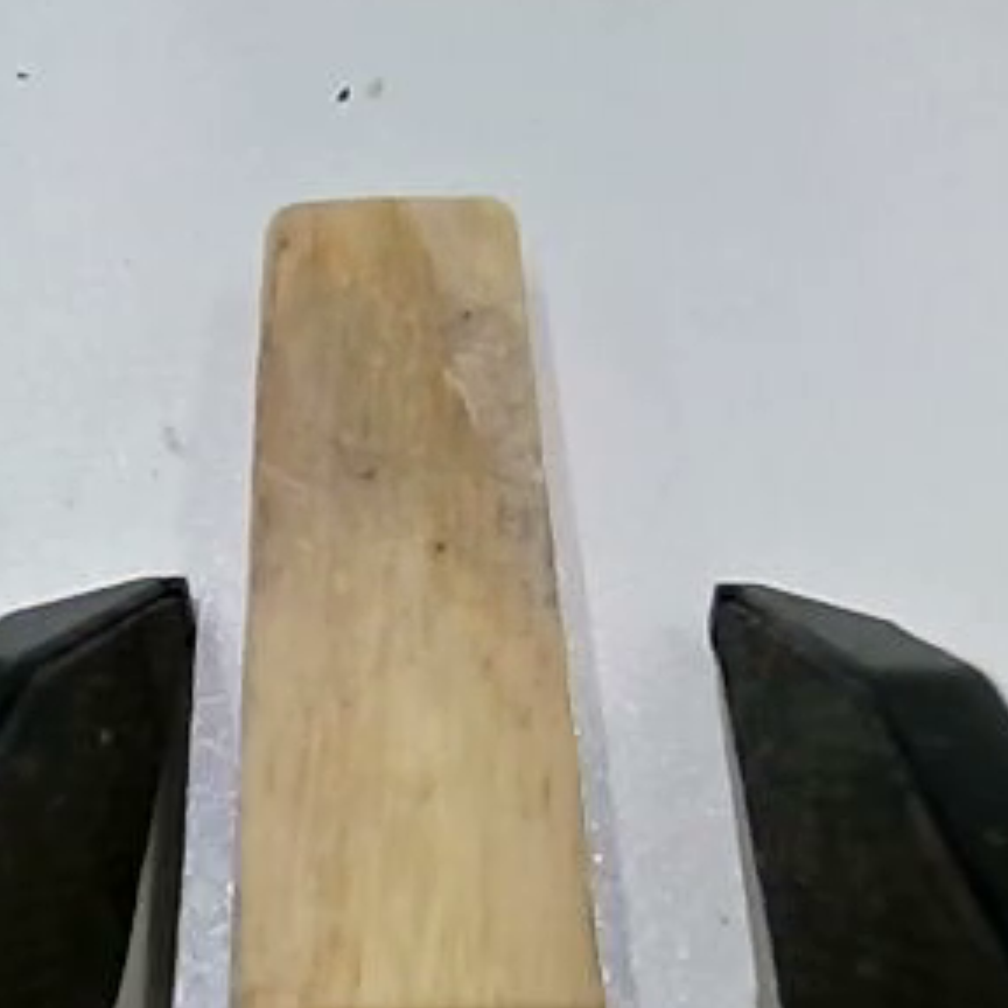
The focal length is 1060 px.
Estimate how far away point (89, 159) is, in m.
0.129
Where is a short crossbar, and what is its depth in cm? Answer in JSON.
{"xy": [393, 796], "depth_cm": 8.4}
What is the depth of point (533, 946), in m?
0.079
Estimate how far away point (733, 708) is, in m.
0.099
